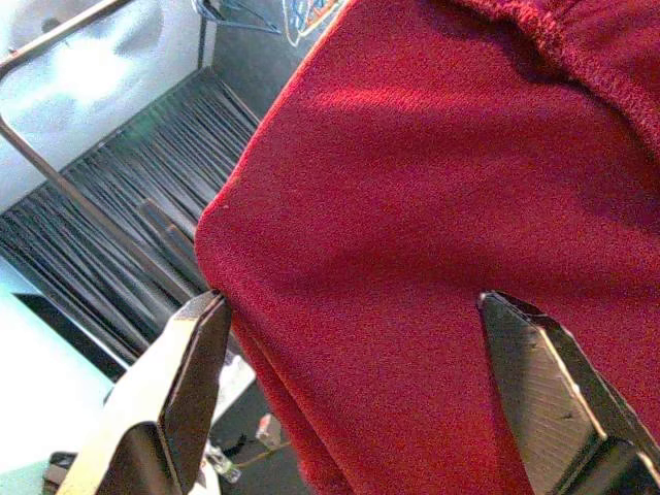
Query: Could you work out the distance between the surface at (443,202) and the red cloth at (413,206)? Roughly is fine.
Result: 8mm.
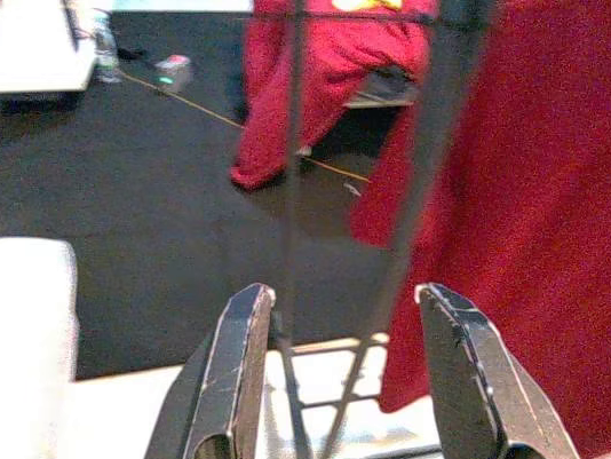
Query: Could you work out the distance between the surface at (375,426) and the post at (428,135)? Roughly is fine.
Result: 761mm.
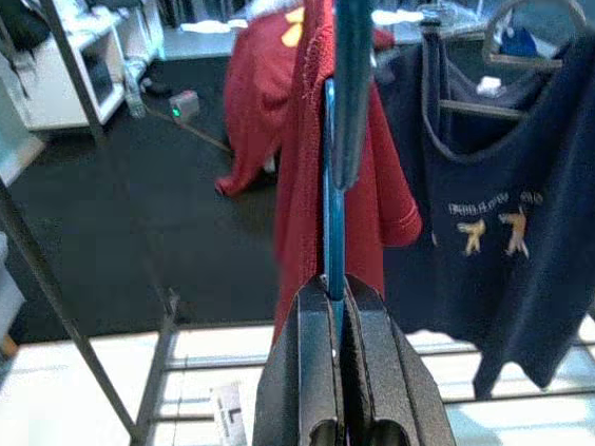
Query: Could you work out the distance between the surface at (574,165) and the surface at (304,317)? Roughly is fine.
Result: 432mm.
